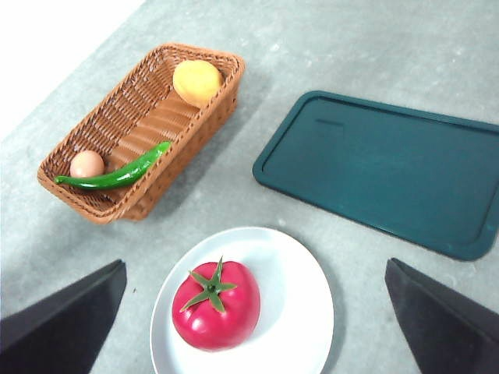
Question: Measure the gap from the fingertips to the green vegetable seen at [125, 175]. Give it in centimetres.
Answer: 38.6 centimetres

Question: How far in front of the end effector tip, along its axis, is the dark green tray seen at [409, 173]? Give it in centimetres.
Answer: 25.2 centimetres

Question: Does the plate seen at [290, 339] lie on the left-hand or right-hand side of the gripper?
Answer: right

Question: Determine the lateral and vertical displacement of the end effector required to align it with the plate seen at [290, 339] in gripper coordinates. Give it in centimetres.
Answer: right 3.1 centimetres, down 17.7 centimetres

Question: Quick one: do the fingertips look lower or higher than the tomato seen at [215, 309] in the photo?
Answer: higher

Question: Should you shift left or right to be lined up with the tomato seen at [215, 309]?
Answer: left

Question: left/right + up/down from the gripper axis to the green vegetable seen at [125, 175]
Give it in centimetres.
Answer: left 17.2 centimetres, down 8.4 centimetres

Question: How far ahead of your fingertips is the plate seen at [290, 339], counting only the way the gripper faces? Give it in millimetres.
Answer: 148 millimetres

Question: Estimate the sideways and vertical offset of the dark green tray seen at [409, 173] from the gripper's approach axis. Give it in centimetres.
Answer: right 16.4 centimetres, down 5.2 centimetres

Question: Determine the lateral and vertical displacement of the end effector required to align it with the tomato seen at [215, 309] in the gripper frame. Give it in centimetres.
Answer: left 3.5 centimetres, down 13.6 centimetres

